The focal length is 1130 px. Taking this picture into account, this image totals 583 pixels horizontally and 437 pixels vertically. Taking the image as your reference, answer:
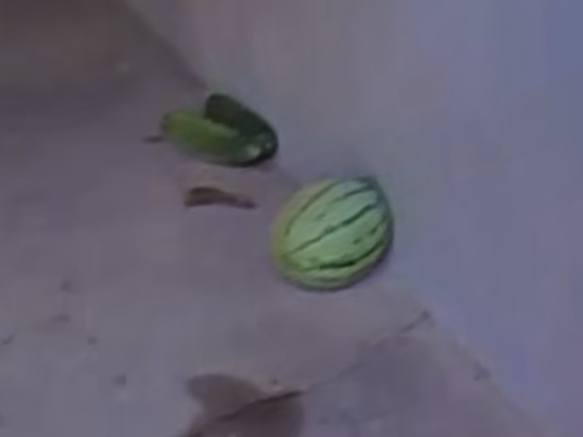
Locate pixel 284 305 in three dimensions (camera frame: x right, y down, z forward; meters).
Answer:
(-0.010, 0.114, 1.484)

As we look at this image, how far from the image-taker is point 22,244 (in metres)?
1.582

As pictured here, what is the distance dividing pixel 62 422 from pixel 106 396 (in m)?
0.069

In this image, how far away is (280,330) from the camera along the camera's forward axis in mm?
1428

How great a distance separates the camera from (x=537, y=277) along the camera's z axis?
4.646 ft

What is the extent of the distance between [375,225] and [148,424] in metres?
0.420

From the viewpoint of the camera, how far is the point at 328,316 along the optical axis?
4.807 ft

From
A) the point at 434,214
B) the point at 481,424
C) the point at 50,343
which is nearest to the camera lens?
the point at 481,424

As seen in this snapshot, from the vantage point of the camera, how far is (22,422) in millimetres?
1244

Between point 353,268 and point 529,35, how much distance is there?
41.6cm

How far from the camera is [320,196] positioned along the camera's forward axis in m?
1.484

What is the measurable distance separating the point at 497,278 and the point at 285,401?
0.337 metres

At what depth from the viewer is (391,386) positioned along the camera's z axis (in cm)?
131.9

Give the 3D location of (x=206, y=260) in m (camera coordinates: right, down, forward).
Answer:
(-0.123, 0.061, 1.639)

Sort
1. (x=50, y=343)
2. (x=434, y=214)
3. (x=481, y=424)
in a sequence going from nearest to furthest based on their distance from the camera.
1. (x=481, y=424)
2. (x=50, y=343)
3. (x=434, y=214)

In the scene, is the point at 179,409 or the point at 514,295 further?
the point at 514,295

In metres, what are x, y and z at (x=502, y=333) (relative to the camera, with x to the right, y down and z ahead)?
(0.259, 0.142, 1.382)

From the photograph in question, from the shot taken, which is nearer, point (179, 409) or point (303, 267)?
point (179, 409)

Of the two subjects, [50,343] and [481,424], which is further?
[50,343]

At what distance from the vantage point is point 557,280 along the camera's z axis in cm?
140.2

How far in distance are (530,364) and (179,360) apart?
0.423m

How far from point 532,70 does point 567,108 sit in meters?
0.079

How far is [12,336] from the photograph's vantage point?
1.405 meters
